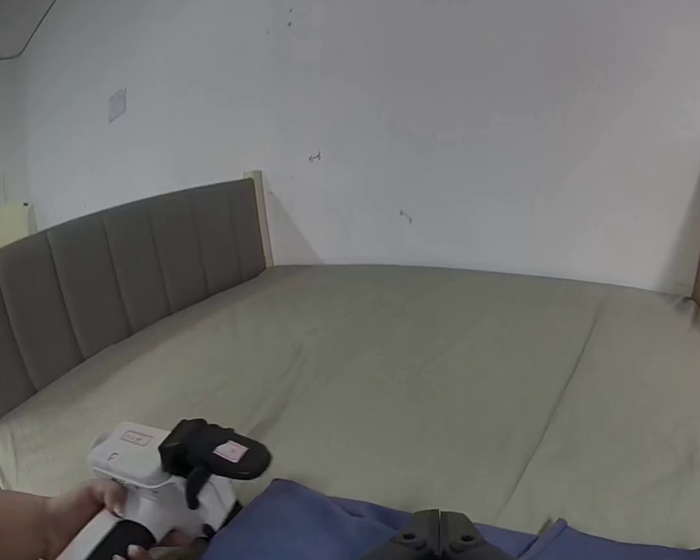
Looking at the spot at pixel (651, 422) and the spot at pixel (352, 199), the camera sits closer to the spot at pixel (651, 422).
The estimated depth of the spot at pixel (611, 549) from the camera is 20.0 centimetres.
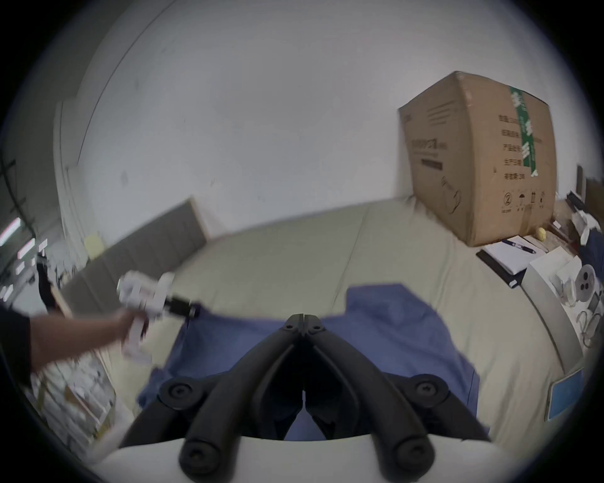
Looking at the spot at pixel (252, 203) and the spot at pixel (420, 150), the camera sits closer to the spot at pixel (420, 150).
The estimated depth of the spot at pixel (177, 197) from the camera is 127.3 centimetres.
